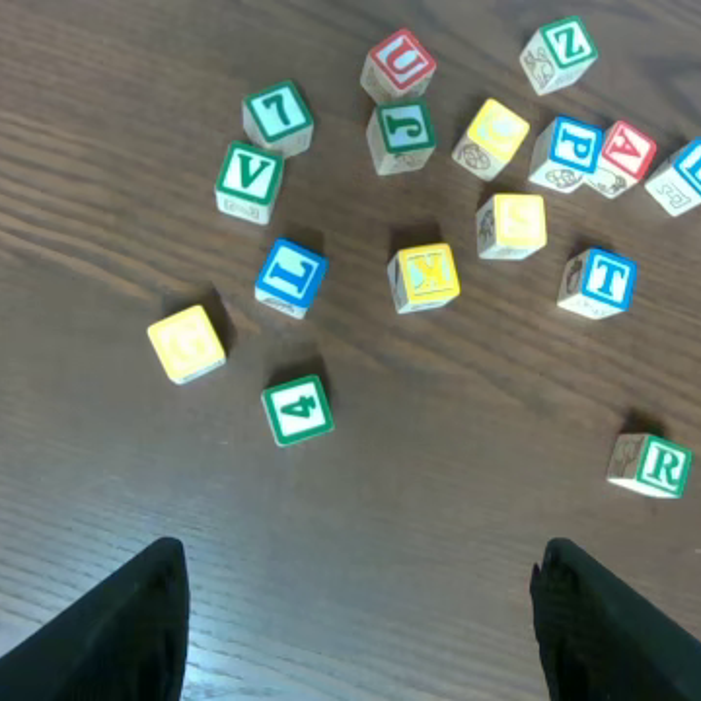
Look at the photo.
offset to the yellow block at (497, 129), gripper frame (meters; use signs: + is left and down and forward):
(-0.081, -0.027, 0.314)
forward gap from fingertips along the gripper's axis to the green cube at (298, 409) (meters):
0.208
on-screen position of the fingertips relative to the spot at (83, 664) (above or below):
above
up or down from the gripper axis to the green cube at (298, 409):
down
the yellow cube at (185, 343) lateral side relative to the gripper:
left
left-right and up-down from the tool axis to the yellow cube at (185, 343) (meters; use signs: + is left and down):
(0.086, 0.065)
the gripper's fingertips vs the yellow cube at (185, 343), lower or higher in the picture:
lower
